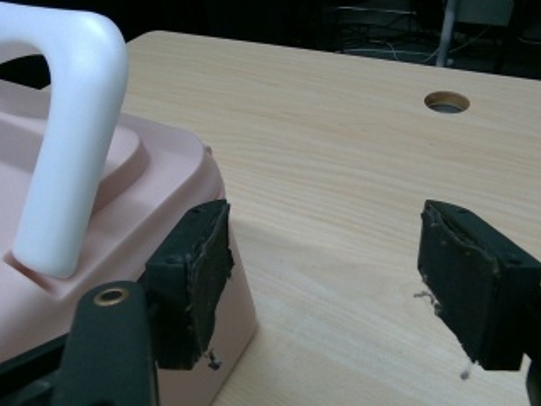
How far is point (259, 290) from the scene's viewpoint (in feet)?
0.891

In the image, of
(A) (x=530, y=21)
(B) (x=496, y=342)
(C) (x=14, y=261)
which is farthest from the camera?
(A) (x=530, y=21)

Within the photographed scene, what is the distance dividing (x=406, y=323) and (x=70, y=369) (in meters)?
0.228

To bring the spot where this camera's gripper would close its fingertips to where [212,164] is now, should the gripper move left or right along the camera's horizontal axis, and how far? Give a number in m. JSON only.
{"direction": "left", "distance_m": 0.042}

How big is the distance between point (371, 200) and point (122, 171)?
226 millimetres

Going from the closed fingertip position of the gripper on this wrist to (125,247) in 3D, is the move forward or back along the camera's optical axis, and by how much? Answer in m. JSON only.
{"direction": "forward", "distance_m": 0.024}

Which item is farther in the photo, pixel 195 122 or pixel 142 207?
pixel 195 122

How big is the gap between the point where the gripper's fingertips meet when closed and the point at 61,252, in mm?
82

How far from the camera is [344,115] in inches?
16.44

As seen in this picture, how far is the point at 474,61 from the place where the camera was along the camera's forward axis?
168.5cm

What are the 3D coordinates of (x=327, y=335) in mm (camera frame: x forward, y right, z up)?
(240, 38, -88)

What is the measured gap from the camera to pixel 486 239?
0.075 meters

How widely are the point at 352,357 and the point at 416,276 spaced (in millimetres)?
78

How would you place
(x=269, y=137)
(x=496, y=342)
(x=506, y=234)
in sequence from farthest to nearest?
1. (x=269, y=137)
2. (x=506, y=234)
3. (x=496, y=342)

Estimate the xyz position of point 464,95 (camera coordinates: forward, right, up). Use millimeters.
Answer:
(417, 228, 126)

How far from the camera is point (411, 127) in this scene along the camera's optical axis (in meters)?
0.386

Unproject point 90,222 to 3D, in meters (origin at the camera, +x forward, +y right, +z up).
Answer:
(0.140, -0.066, -0.007)

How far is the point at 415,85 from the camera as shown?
44.7 cm

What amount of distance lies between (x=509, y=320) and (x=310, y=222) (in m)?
0.244

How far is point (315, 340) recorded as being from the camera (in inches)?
9.42

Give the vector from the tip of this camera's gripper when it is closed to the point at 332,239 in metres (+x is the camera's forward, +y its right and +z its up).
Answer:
(0.184, 0.034, -0.023)

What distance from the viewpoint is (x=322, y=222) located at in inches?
12.18

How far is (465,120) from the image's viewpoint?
38.2 cm

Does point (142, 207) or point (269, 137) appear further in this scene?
point (269, 137)

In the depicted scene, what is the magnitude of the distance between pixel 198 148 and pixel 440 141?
287 millimetres

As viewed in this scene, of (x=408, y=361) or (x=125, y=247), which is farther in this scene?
(x=408, y=361)
